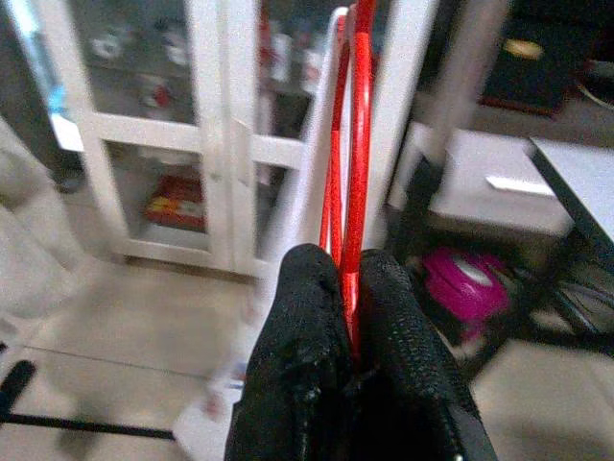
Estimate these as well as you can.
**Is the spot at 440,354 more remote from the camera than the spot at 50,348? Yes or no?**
no

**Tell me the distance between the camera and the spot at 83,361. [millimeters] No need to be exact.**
876 mm

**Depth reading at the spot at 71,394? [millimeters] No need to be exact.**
829 mm

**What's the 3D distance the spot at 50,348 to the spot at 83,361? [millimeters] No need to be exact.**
91 mm

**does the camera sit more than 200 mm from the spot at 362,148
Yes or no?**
no

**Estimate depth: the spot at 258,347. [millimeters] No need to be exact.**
66 mm

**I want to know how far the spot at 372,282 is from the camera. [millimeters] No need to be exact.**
79 mm

